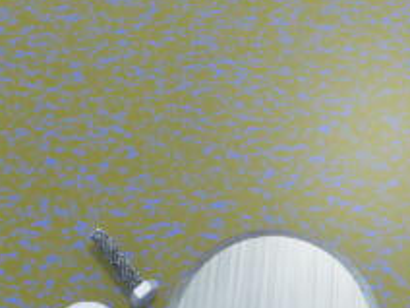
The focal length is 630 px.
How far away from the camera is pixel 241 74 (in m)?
0.374

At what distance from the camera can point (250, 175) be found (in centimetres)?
34.4

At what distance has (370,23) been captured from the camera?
0.383m

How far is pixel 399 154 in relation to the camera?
0.342 m

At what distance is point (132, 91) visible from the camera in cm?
37.4

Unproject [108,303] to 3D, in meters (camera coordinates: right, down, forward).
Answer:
(-0.046, 0.072, 0.320)

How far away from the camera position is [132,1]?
40.6 centimetres

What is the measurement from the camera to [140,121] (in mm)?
365

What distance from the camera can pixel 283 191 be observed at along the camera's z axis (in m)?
0.339

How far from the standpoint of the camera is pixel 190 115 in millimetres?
364
